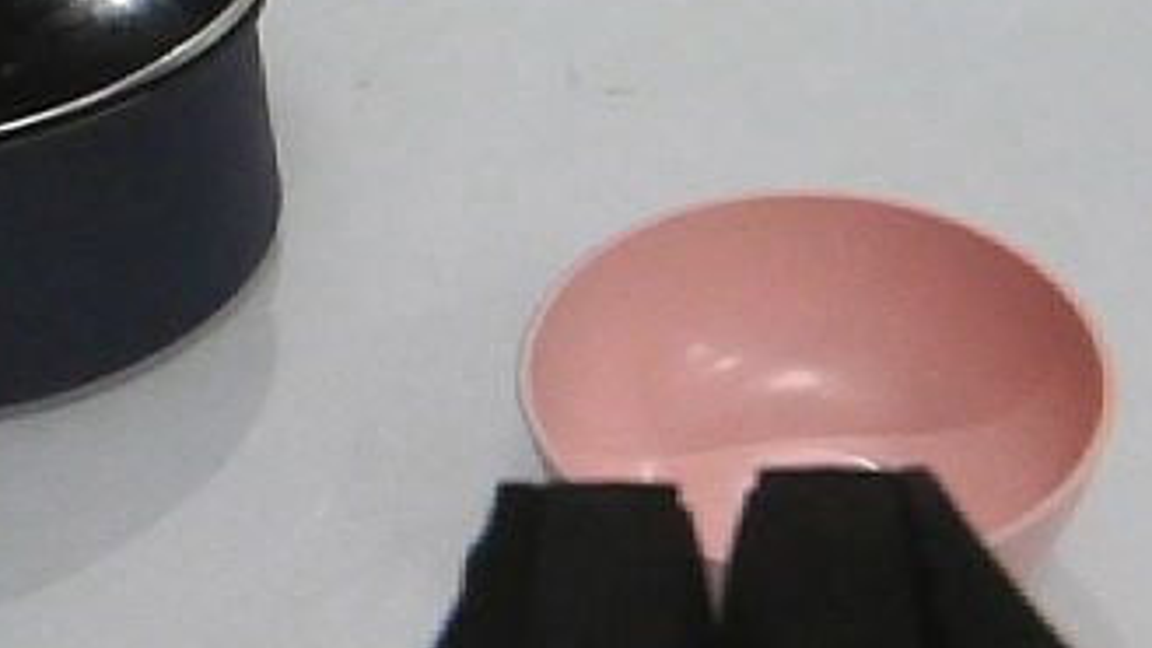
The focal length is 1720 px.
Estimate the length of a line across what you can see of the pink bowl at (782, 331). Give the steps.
Real size ≈ 13.1 cm
Opposite edges: (523, 369), (1111, 390)
Apparent size = √((1111 - 523)² + (390 - 369)²) = 588 px
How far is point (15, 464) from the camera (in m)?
0.449
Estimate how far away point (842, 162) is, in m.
0.567
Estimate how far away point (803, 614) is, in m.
0.097
